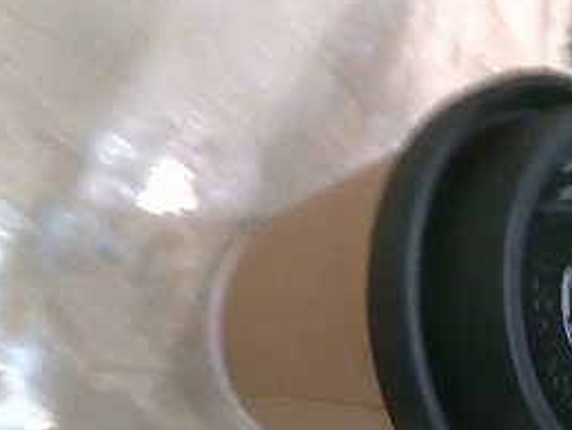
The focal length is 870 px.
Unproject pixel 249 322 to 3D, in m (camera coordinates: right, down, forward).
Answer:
(-0.008, 0.024, 0.198)

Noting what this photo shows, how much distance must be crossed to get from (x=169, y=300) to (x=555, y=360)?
0.108 meters

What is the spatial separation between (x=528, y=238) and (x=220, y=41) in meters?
0.123

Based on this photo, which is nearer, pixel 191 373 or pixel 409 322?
pixel 409 322

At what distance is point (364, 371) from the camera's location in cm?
14.4

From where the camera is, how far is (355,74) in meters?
0.256

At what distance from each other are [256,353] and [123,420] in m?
0.036

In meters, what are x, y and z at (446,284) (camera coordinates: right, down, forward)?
(0.025, 0.011, 0.132)

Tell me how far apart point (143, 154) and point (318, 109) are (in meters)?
0.053

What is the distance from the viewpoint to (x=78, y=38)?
0.707ft

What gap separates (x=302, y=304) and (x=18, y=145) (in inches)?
3.00

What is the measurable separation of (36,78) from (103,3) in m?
0.025

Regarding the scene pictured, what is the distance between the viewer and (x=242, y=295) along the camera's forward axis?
0.671 ft

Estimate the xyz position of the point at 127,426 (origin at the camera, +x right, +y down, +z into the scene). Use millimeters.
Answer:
(-36, 49, 205)

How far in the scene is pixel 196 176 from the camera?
22.5 centimetres

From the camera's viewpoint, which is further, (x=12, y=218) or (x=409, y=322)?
(x=12, y=218)

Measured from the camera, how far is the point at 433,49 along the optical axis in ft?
0.898

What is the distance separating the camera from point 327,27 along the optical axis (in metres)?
0.253

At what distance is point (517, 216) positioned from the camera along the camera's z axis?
5.20 inches

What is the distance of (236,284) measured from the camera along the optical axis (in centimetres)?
21.3
